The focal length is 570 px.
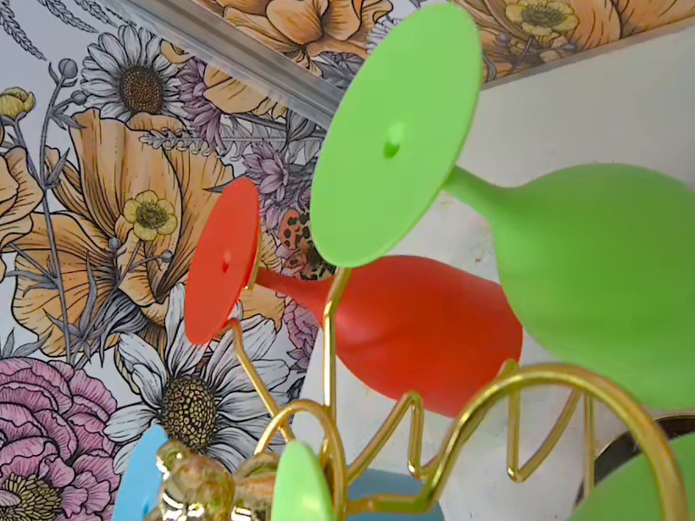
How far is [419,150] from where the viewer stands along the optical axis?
0.507 ft

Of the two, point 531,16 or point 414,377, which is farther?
point 531,16

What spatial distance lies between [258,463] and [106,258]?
1.974ft

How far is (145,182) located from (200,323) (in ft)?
1.704

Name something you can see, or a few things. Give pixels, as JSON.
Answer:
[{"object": "gold hook", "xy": [558, 379]}]

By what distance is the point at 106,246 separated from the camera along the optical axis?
70.7 cm

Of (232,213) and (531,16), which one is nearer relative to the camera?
(232,213)

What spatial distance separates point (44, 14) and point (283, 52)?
0.923ft

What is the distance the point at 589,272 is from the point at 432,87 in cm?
8.0

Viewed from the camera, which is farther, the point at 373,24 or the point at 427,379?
the point at 373,24

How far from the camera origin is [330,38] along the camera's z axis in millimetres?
710

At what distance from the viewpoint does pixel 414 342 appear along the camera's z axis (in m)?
0.286

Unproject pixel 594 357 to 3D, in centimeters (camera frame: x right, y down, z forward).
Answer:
(9.2, 3.5, 20.9)

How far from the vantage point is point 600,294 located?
7.52 inches

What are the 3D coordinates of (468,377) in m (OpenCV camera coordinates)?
(0.065, 0.060, 0.301)

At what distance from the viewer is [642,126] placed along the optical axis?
46.5 centimetres

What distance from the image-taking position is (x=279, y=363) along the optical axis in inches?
32.64

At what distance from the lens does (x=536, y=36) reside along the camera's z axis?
22.83 inches
